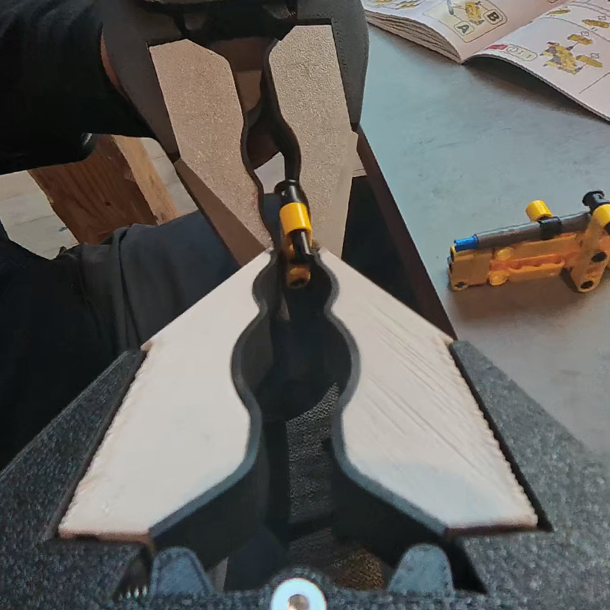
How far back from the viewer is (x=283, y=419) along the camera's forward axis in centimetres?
24.5

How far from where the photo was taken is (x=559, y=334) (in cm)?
18.8

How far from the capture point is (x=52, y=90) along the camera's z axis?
31.9 cm

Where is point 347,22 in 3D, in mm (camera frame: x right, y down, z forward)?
(15, -101, 172)

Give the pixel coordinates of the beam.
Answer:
[295,226]

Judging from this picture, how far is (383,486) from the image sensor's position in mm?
69

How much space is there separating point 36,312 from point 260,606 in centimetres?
29.3

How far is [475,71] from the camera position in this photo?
310mm

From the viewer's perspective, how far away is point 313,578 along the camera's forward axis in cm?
5.8

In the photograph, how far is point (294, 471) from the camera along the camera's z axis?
2.213 feet

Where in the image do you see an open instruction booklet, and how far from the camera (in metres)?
(595,54), 0.280 metres

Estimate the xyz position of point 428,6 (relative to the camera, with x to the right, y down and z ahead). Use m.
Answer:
(0.088, -0.213, 0.341)

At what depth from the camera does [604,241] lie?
0.18 m
